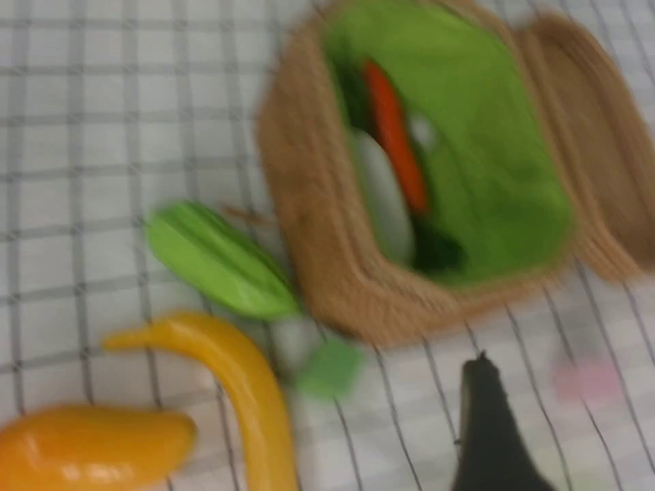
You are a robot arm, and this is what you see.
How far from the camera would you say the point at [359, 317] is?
Approximately 402mm.
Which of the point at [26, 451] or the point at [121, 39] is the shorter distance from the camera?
The point at [26, 451].
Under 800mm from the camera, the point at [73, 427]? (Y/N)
Y.
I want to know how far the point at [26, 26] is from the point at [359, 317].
Approximately 368mm.
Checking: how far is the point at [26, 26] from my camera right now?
Approximately 521mm.
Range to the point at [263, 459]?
Approximately 387mm.
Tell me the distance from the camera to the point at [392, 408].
Approximately 453mm.
